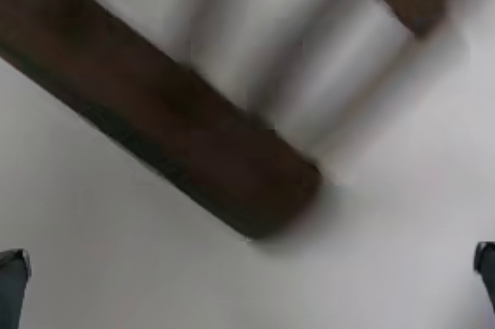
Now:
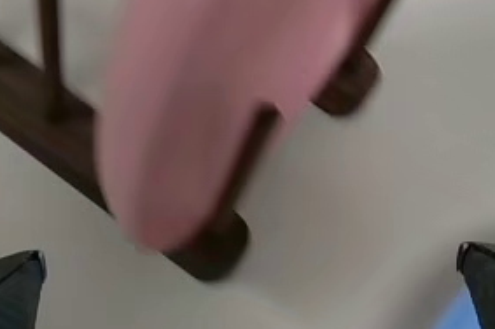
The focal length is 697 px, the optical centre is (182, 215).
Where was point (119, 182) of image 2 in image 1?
moved
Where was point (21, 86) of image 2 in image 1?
out of view
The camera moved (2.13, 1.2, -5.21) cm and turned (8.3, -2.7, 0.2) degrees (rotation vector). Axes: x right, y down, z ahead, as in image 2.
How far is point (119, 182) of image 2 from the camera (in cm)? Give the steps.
In image 1: it moved, so can't triangulate
Estimated depth ≈ 14.0 cm
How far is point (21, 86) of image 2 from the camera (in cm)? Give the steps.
In image 1: out of view, so can't triangulate
Estimated depth ≈ 25.0 cm
